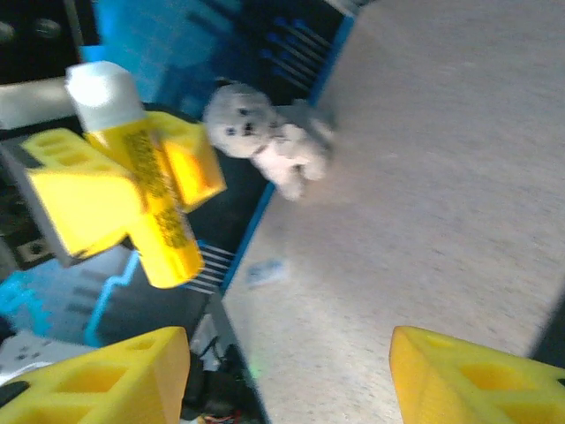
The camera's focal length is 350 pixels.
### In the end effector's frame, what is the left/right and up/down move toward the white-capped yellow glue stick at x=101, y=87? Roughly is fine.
You'd move 0.07 m left and 0.06 m up.

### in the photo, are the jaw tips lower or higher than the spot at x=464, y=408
In the photo, the jaw tips appear higher than the spot at x=464, y=408.

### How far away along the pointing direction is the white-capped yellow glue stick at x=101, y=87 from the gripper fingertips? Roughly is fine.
Roughly 0.06 m.

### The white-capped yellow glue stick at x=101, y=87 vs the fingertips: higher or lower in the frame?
The white-capped yellow glue stick at x=101, y=87 is higher in the frame.

